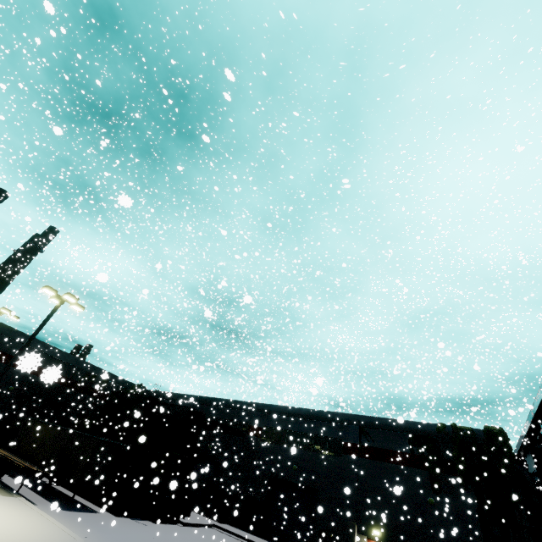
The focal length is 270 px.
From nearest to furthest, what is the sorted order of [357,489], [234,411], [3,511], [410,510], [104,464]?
1. [3,511]
2. [104,464]
3. [410,510]
4. [357,489]
5. [234,411]

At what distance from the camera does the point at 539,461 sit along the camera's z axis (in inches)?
1264

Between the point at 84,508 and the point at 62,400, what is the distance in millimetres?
19341

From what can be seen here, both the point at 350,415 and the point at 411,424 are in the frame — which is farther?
the point at 350,415

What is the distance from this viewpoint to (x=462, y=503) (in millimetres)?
19562

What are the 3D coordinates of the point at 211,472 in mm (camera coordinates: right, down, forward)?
(-6633, 22347, 30109)

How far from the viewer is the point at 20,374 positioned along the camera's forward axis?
1206 inches

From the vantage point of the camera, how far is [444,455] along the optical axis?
21641mm

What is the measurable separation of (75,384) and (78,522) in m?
23.8

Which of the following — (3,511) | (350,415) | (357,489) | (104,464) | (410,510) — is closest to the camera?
(3,511)

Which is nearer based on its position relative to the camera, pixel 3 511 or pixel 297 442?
pixel 3 511

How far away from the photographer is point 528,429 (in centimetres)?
3042

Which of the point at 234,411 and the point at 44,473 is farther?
the point at 234,411

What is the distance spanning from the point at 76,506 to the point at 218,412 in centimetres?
1676

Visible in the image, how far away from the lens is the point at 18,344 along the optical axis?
1213 inches

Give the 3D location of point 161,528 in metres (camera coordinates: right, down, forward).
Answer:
(-7.85, 18.41, 19.41)

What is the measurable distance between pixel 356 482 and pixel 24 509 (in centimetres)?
2280

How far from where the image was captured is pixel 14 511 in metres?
13.6

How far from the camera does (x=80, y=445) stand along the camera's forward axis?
2003cm

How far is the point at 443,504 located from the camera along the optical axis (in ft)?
65.6

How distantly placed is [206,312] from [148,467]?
22.6 meters

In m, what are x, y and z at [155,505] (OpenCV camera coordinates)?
(-8.95, 18.13, 20.98)

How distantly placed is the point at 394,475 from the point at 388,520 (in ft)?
9.80
